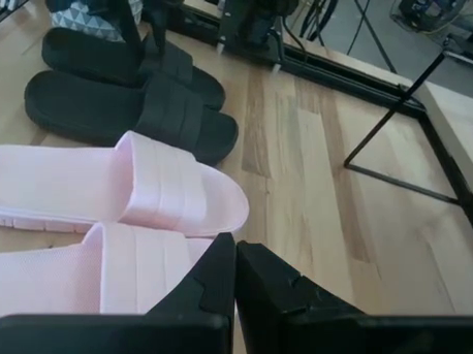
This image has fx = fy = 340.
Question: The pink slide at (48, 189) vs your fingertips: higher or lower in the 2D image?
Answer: Higher

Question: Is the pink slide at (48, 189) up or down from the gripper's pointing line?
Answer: Down

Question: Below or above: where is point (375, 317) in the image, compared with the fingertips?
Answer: Below

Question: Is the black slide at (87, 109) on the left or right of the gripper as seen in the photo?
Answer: Left

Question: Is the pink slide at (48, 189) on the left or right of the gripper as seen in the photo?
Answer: Left

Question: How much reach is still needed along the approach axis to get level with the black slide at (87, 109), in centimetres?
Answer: 26.9 cm

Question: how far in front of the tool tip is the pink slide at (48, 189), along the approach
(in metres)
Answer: 0.173 m

